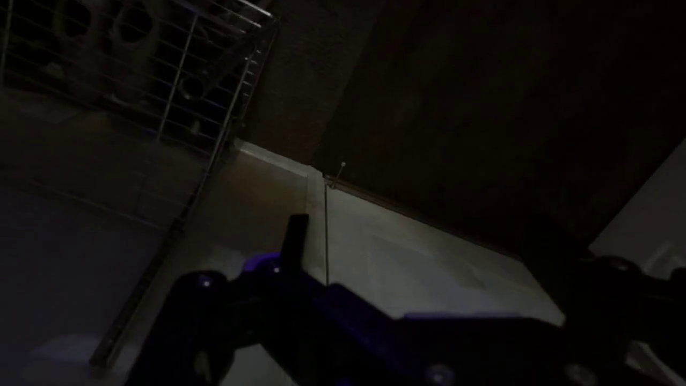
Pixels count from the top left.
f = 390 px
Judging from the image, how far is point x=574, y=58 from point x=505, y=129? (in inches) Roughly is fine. Around 7 in.
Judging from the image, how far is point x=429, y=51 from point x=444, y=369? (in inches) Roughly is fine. Around 32 in.
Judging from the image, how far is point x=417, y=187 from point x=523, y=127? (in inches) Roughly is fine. Around 10 in.
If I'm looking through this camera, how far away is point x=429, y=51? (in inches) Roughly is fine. 31 in or so.
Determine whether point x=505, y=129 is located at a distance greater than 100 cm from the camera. no
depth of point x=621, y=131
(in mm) The depth is 877 mm.
